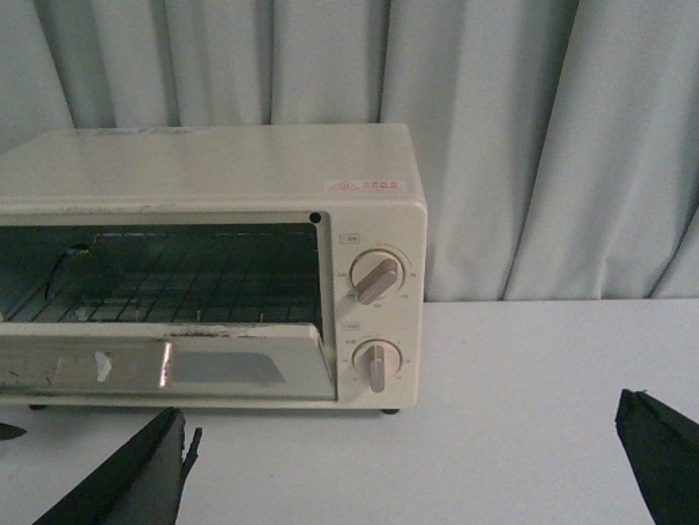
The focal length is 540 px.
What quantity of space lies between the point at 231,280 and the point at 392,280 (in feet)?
0.827

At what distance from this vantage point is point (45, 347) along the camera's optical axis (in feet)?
0.937

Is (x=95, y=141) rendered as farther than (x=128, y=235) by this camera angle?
No

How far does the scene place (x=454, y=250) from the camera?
0.553 m

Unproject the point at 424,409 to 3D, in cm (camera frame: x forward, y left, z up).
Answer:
(44.1, -6.2, -12.2)

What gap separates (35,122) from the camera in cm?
49.6

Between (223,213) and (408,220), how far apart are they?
11.8 cm

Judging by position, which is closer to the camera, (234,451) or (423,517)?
(423,517)

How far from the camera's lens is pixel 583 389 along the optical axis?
1.527 feet

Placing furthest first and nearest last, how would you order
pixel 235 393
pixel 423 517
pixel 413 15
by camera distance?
pixel 413 15
pixel 235 393
pixel 423 517

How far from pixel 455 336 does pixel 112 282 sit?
34.4 cm

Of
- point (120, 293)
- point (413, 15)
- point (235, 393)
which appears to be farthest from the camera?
point (120, 293)

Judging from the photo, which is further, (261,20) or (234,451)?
(261,20)

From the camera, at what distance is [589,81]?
17.95 inches

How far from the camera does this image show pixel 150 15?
18.02 inches

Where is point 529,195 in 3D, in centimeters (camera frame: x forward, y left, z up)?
(52.4, -17.3, 6.4)

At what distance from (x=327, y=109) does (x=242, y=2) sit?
0.112 m

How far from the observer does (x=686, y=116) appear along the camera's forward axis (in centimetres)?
48.6

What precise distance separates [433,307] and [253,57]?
11.95 inches

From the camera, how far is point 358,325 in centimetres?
36.0

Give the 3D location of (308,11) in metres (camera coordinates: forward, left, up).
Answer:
(0.448, 0.034, 0.205)

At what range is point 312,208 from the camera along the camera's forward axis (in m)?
0.331

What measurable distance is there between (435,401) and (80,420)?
0.962ft
